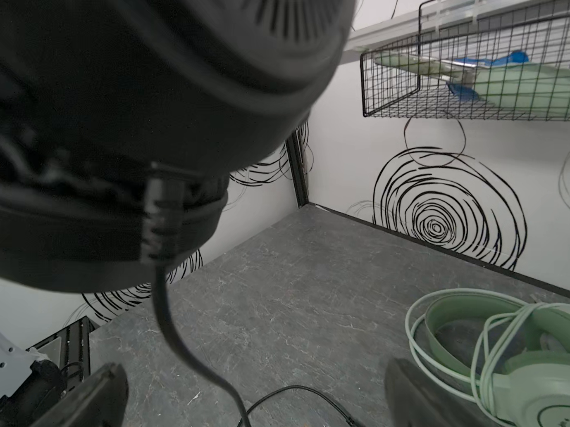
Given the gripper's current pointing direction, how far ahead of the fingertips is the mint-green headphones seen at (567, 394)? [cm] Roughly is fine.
around 10 cm
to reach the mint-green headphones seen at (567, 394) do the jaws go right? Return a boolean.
true
